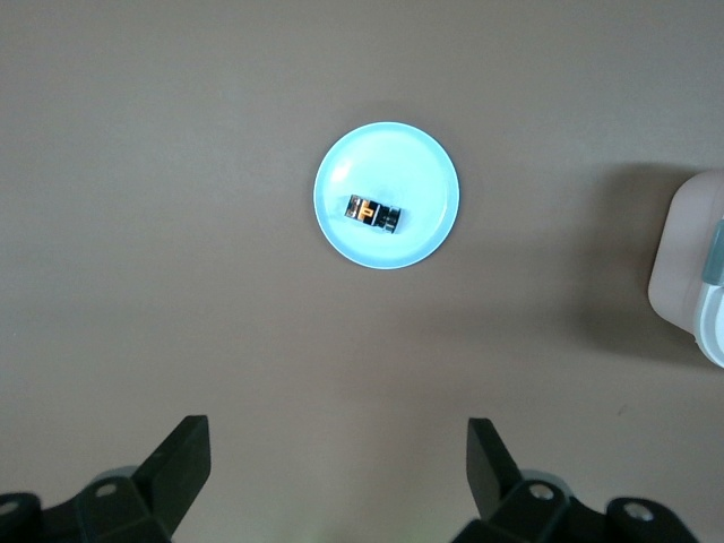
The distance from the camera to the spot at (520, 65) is 55 centimeters.
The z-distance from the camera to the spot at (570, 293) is 59 centimeters.
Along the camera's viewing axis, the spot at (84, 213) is 60 centimeters out.
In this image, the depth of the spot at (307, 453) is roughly 65 centimeters.
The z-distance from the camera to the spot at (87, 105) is 58 centimeters.
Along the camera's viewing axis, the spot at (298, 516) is 67 centimeters out.
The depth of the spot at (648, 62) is 54 centimeters.
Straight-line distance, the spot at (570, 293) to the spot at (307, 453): 44 centimeters.
